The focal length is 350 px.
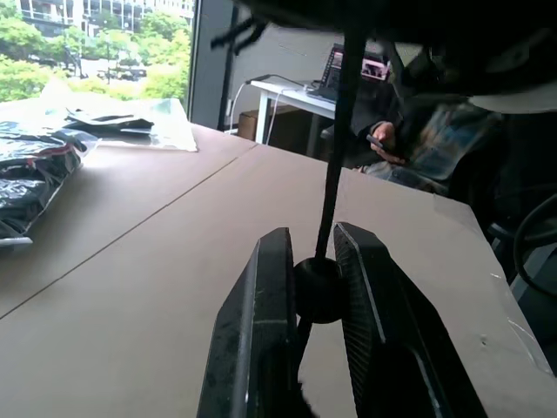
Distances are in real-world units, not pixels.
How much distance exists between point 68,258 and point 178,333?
0.117 m

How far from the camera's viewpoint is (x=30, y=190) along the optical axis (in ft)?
0.923

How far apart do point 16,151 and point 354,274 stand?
349 mm

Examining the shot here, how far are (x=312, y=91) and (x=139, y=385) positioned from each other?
46.78 inches

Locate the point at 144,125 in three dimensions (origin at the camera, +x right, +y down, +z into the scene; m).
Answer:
(-0.206, -0.135, 0.529)

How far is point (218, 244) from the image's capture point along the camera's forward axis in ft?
1.075

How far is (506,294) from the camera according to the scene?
36.1 cm

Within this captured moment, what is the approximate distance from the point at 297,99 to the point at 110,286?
97.3 centimetres

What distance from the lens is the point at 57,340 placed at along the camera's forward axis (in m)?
0.210

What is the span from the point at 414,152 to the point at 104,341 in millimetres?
905

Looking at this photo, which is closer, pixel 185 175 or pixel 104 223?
pixel 104 223

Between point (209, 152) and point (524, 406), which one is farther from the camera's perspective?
point (209, 152)

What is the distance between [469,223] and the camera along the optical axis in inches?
19.86

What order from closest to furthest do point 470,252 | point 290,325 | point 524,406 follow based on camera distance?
1. point 290,325
2. point 524,406
3. point 470,252

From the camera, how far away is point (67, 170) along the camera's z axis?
0.341 meters

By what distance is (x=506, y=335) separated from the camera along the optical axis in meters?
0.305

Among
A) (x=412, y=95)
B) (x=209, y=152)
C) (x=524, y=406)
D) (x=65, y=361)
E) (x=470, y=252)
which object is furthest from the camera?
(x=209, y=152)

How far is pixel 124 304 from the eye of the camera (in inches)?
9.58

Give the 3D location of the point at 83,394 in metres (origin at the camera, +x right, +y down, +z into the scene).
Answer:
(-0.106, 0.100, 0.185)

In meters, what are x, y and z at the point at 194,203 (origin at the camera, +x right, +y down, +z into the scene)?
(-0.093, -0.010, 0.383)

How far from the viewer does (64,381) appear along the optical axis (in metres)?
0.189

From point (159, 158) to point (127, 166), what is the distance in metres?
0.053
